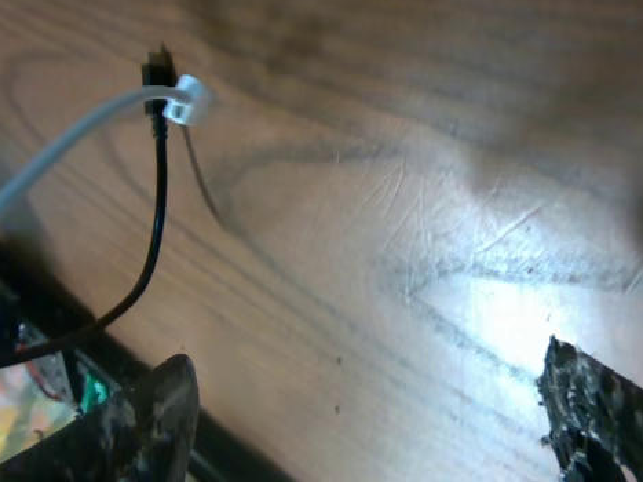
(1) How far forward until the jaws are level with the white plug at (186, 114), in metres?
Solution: approx. 0.128 m
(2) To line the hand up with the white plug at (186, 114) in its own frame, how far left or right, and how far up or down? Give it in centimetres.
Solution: left 7.7 cm, then up 3.7 cm
